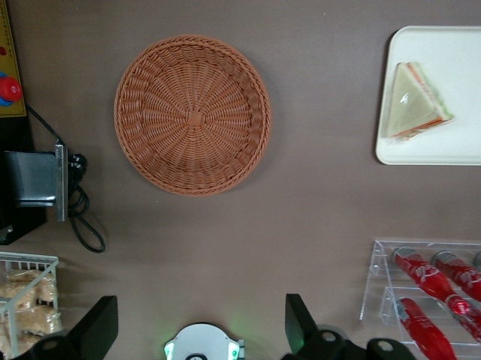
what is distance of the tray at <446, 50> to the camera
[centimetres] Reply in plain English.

The camera sees the tray at <446, 50> at a depth of 56.2 cm.

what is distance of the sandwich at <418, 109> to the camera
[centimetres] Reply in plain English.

The camera sees the sandwich at <418, 109> at a depth of 57.2 cm.

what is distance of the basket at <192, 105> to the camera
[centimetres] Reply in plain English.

The camera sees the basket at <192, 105> at a depth of 57.5 cm.

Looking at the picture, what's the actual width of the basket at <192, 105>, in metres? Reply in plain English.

To fit around the basket at <192, 105>, the fingers should spread 0.288 m.

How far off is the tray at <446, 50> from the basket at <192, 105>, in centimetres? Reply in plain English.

As the crow flies, the basket at <192, 105> to the tray at <446, 50> is 50.5 cm.

